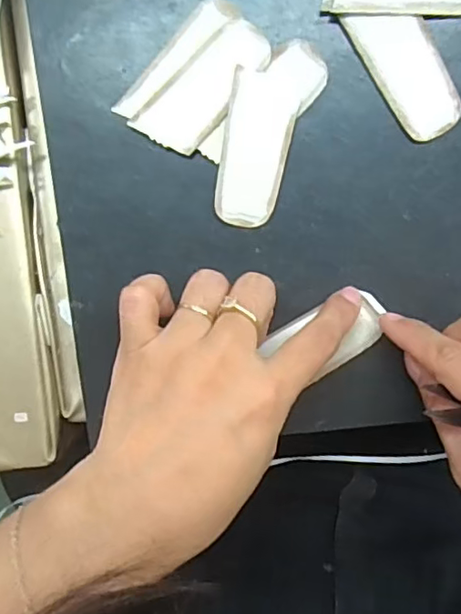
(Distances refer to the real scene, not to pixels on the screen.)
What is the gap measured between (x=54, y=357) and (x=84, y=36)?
16.9 centimetres

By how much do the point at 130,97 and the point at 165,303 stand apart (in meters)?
0.11

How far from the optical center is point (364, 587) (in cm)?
34.0

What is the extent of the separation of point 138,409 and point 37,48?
18.8 cm

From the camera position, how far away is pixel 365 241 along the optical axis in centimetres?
28.3

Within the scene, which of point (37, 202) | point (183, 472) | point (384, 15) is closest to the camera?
point (183, 472)

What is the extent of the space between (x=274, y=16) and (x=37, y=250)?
0.17 metres

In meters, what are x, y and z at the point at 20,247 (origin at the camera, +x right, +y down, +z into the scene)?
(-0.116, -0.033, 0.318)

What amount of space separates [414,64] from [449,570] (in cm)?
29.3

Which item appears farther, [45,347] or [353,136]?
[45,347]

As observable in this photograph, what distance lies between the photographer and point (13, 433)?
1.069 feet

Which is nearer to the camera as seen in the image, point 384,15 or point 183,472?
point 183,472

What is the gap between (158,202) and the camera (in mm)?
289

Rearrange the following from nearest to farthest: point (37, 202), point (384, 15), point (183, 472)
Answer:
point (183, 472)
point (384, 15)
point (37, 202)

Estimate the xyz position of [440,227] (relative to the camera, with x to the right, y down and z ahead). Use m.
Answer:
(0.102, -0.038, 0.280)

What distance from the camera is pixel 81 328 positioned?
30.0cm

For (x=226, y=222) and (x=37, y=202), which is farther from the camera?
(x=37, y=202)

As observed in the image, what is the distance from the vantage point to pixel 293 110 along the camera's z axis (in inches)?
10.85

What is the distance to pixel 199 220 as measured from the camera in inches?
11.34

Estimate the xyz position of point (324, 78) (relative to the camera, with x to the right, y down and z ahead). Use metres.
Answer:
(0.045, -0.109, 0.274)

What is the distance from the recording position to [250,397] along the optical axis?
0.23 metres

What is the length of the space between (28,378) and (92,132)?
13.9 cm

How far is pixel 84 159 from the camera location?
289 mm
